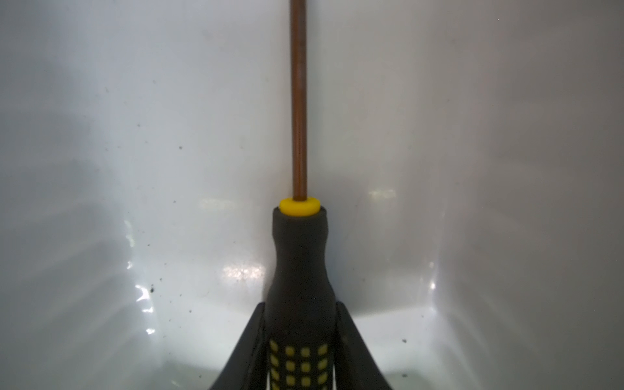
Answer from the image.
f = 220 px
Is the separation between the screwdriver at (301, 263) and the camera under 12 centimetres? Reply YES or NO. -> YES.
Estimate the distance between the camera and pixel (375, 165). (in cm) -> Around 8.2 centimetres.
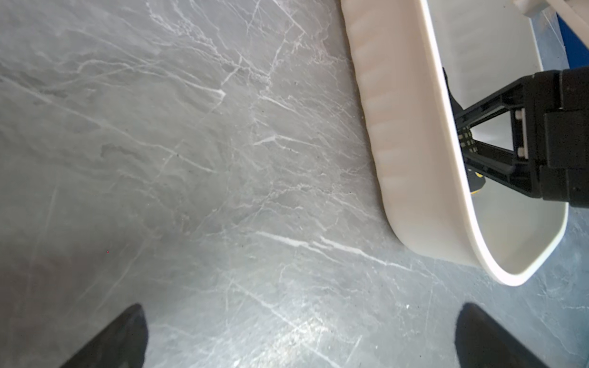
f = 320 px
Is the separation between pixel (236, 141) and the camera under 11 centimetres? Reply YES or NO. -> NO.
Estimate the distance between the camera and pixel (404, 293). (in cm) -> Around 21.6 centimetres.
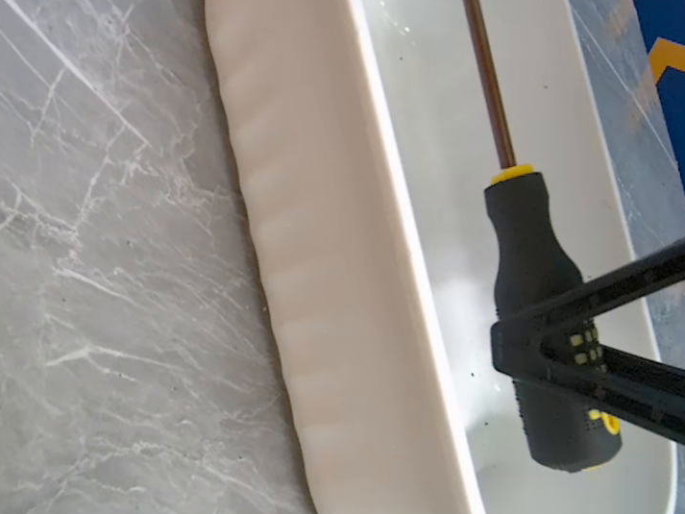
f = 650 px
Is the separation between the screwdriver at (527, 252) and the camera under 50 centimetres? Reply YES or NO. -> YES.
Estimate the distance between the camera and the white bin at (287, 232). (in cm) -> Around 20.5 centimetres.
